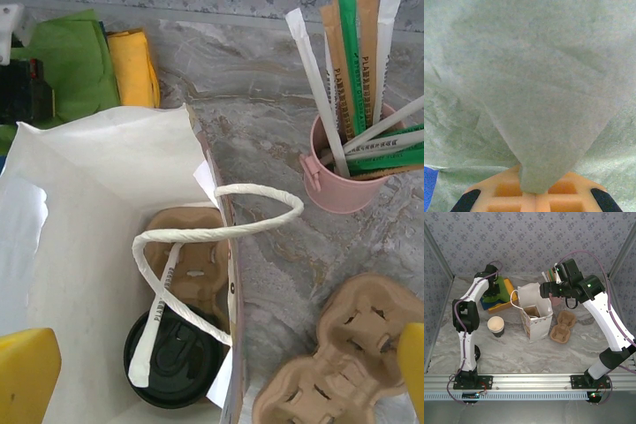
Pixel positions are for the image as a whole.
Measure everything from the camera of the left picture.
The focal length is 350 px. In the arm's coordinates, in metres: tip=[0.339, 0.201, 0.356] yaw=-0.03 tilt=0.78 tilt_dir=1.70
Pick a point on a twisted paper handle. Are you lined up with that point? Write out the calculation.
Twisted paper handle: at (233, 191)
Where the gripper would land if lowered straight down: (274, 331)
Gap right in the image ≈ -0.006 m
Gap up in the image ≈ 0.067 m
Image right, in the arm's axes = (cos(yaw), sin(yaw)) = (cos(-0.03), sin(-0.03)) = (1.000, -0.030)
Image up, in the arm's axes = (-sin(yaw), cos(yaw)) = (0.030, 1.000)
Move = gap right * image right + gap up * image up = -0.006 * (1.000, -0.030) + 0.067 * (0.030, 1.000) = (-0.004, 0.067) m
Target = tip + move = (0.339, 0.201) + (-0.004, 0.067) = (0.335, 0.268) m
Distance to move = sqrt((-0.004)^2 + 0.067^2) = 0.067 m
Lined up (within 0.02 m)? 0.067 >= 0.02, so no
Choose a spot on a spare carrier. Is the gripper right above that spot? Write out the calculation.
Spare carrier: at (348, 354)
Where the gripper would land if lowered straight down: (274, 331)
Gap right in the image ≈ 0.075 m
Gap up in the image ≈ -0.024 m
Image right, in the arm's axes = (cos(yaw), sin(yaw)) = (cos(-0.03), sin(-0.03)) = (1.000, -0.030)
Image up, in the arm's axes = (-sin(yaw), cos(yaw)) = (0.030, 1.000)
Move = gap right * image right + gap up * image up = 0.075 * (1.000, -0.030) + (-0.024) * (0.030, 1.000) = (0.074, -0.026) m
Target = tip + move = (0.339, 0.201) + (0.074, -0.026) = (0.413, 0.175) m
Distance to move = sqrt(0.074^2 + (-0.026)^2) = 0.078 m
Lined up (within 0.02 m)? 0.078 >= 0.02, so no
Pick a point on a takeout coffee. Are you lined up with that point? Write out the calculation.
Takeout coffee: at (173, 359)
Where the gripper would land if lowered straight down: (274, 331)
Gap right in the image ≈ -0.082 m
Gap up in the image ≈ -0.020 m
Image right, in the arm's axes = (cos(yaw), sin(yaw)) = (cos(-0.03), sin(-0.03)) = (1.000, -0.030)
Image up, in the arm's axes = (-sin(yaw), cos(yaw)) = (0.030, 1.000)
Move = gap right * image right + gap up * image up = -0.082 * (1.000, -0.030) + (-0.020) * (0.030, 1.000) = (-0.083, -0.018) m
Target = tip + move = (0.339, 0.201) + (-0.083, -0.018) = (0.256, 0.183) m
Distance to move = sqrt((-0.083)^2 + (-0.018)^2) = 0.085 m
Lined up (within 0.02 m)? 0.085 >= 0.02, so no
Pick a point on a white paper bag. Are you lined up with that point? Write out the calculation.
White paper bag: at (74, 221)
Where the gripper would land if lowered straight down: (274, 331)
Gap right in the image ≈ -0.151 m
Gap up in the image ≈ 0.090 m
Image right, in the arm's axes = (cos(yaw), sin(yaw)) = (cos(-0.03), sin(-0.03)) = (1.000, -0.030)
Image up, in the arm's axes = (-sin(yaw), cos(yaw)) = (0.030, 1.000)
Move = gap right * image right + gap up * image up = -0.151 * (1.000, -0.030) + 0.090 * (0.030, 1.000) = (-0.148, 0.095) m
Target = tip + move = (0.339, 0.201) + (-0.148, 0.095) = (0.191, 0.296) m
Distance to move = sqrt((-0.148)^2 + 0.095^2) = 0.176 m
Lined up (within 0.02 m)? 0.176 >= 0.02, so no
